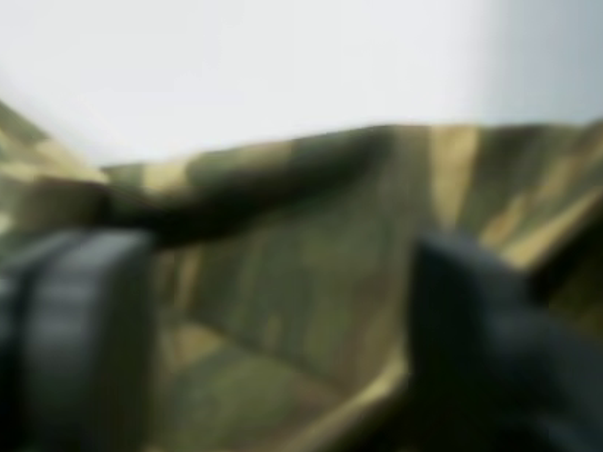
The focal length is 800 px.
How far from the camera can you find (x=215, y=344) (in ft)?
0.65

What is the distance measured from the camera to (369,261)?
0.622 feet

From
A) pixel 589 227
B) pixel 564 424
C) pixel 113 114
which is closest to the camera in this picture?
pixel 564 424

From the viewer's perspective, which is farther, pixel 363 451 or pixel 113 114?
pixel 113 114

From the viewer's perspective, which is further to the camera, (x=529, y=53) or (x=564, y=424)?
(x=529, y=53)

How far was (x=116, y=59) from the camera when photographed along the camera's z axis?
0.804ft

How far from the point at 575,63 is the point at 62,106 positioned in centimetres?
14.6

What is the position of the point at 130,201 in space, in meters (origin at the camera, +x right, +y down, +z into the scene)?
(-0.045, -0.006, 0.212)

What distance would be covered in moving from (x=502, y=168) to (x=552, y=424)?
0.328ft

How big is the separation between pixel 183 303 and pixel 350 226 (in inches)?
1.99

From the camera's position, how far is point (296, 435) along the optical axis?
163mm

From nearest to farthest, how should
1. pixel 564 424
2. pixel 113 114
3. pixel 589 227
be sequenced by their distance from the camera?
1. pixel 564 424
2. pixel 589 227
3. pixel 113 114

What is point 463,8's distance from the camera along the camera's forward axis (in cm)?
20.7

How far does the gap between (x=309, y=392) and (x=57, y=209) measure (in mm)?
75

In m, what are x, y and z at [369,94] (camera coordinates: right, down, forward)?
(0.017, -0.032, 0.208)

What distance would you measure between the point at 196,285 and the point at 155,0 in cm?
9.0

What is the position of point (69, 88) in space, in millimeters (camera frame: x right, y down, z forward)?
(-70, -41, 248)

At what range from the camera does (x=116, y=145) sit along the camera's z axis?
23.4 cm

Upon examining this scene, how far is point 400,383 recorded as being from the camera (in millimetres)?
154

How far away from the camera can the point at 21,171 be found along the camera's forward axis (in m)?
0.19

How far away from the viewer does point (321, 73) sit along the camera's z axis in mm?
216

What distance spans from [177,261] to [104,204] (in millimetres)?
24
